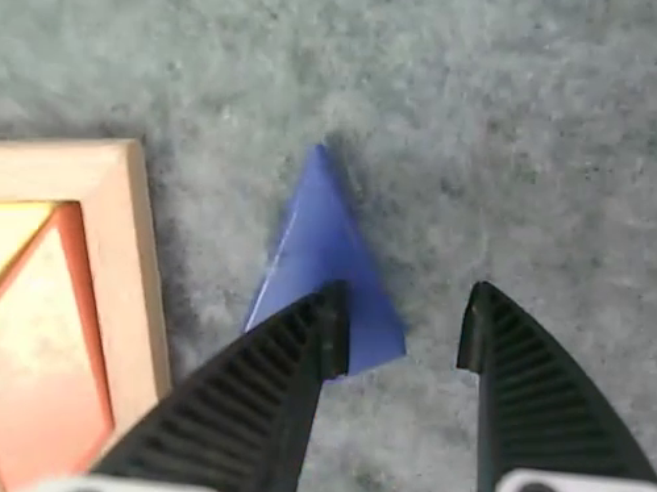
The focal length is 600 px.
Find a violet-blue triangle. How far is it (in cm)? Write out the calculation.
Pixel: (324, 254)
Edges: (259, 294), (368, 246)
Apparent span = sqrt((368 - 259)**2 + (294 - 246)**2) = 119 px
True span ~ 2.4 cm
Distance = focal length * true span / apparent span = 600 * 2.4 / 119 = 12.1 cm
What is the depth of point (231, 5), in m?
0.12
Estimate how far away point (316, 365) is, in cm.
10.9
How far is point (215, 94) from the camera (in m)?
0.12
